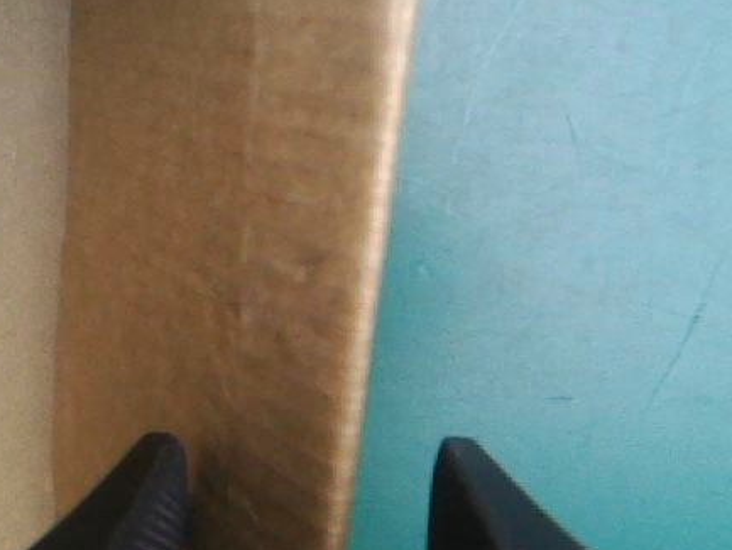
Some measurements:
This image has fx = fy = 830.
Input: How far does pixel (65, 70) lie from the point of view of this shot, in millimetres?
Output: Approximately 188 millimetres
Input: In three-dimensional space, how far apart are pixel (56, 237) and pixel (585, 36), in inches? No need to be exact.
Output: Approximately 5 inches
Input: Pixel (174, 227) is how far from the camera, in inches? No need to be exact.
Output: Approximately 5 inches
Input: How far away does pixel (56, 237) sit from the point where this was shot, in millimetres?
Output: Approximately 195 millimetres
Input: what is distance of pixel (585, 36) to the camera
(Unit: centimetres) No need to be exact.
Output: Approximately 20 centimetres
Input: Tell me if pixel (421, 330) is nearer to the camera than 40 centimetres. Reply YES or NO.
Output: YES
